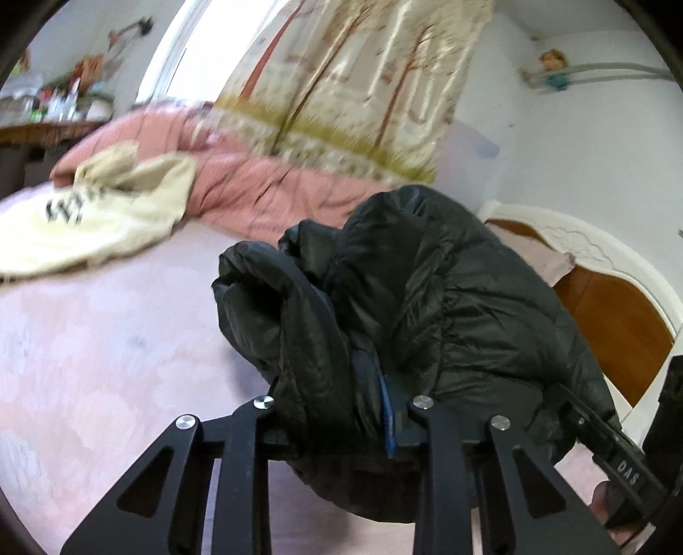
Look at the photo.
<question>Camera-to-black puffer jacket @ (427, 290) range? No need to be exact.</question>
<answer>12 cm</answer>
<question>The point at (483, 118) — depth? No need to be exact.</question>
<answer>120 cm</answer>
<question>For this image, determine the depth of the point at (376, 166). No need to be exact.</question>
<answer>124 cm</answer>
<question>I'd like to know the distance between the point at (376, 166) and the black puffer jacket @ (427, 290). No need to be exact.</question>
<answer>128 cm</answer>
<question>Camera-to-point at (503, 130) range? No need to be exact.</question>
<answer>124 cm</answer>
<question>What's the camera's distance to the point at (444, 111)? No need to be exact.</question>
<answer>113 cm</answer>
